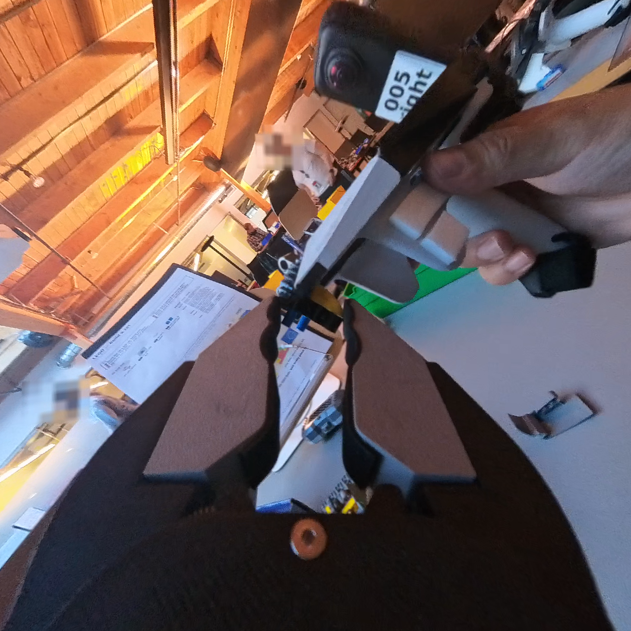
### Give me the direct distance from the surface at (57,156) to the surface at (168,473). (Unit: centimeters) Digits only.
486.3

### I want to know how far the surface at (339,278) is from the camera. (Unit: centimeters) Digits only.
17.3

### Depth-wise, which is further back, the surface at (116,463) or the surface at (593,160)?
surface at (593,160)

### What's the distance from my viewpoint to the surface at (168,473)? (Unit: centimeters) Digits only.
6.1

### How far does the surface at (496,21) lie from the point of view of this shot? (Unit: centimeters) Digits only.
275.1

### What's the z-distance of the surface at (57,156) from the camera? (Unit: centimeters) Digits only.
348.4

### The surface at (439,57) is how far from the camera? (Unit: centimeters) Digits only.
17.7

